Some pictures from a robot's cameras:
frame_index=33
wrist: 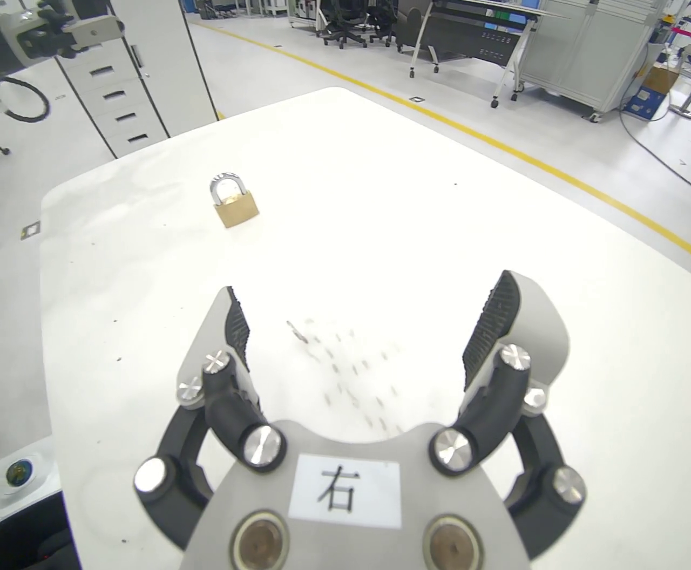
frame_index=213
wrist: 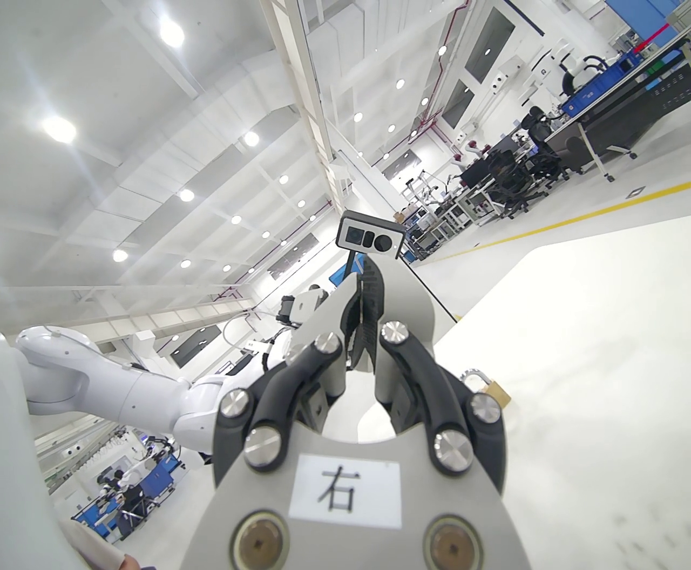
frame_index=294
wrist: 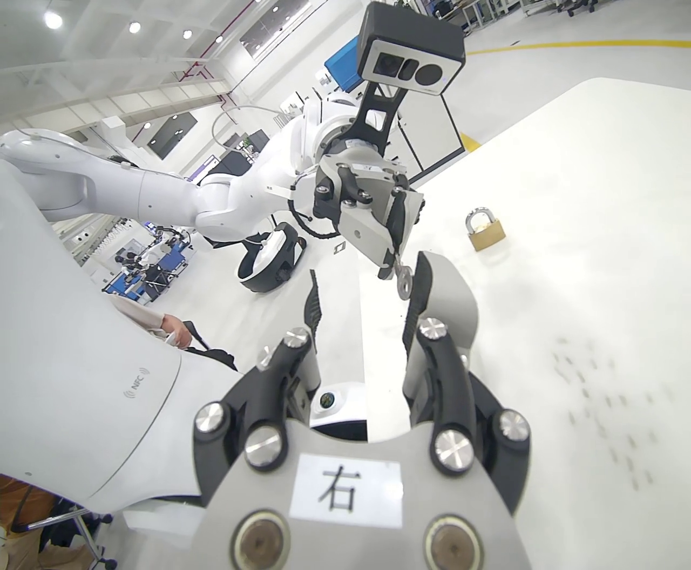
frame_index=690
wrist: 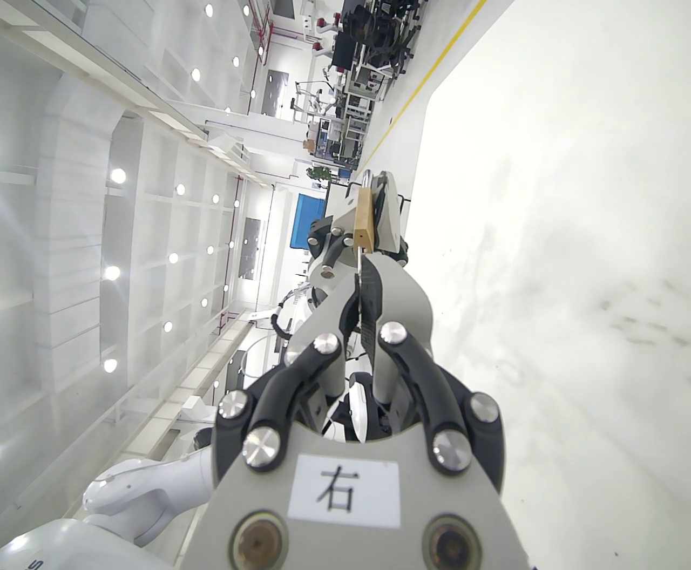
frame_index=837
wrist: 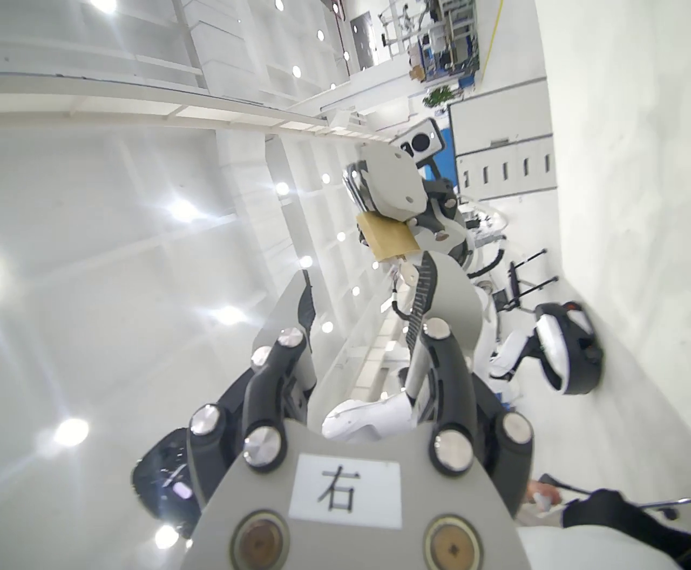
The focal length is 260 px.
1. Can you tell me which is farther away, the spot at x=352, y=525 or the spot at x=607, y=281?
the spot at x=607, y=281
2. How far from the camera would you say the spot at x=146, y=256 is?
2.63 m
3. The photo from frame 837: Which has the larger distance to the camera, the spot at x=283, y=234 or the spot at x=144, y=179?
the spot at x=283, y=234
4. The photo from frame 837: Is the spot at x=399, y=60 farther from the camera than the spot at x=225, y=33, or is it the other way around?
the spot at x=399, y=60
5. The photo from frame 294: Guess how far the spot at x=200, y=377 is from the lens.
0.38 m
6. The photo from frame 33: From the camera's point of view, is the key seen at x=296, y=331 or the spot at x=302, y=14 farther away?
the spot at x=302, y=14
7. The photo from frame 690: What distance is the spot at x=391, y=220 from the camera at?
0.17 m
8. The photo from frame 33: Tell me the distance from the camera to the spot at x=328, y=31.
3.80 m
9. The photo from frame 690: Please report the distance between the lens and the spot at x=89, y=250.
2.89 m
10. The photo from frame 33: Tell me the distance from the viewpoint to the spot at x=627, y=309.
0.23 m
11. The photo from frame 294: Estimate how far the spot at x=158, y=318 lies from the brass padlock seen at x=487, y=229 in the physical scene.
1.54 m
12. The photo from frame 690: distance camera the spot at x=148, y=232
3.88 m
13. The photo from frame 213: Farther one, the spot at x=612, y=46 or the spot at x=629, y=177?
the spot at x=612, y=46
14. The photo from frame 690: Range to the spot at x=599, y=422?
0.17 m
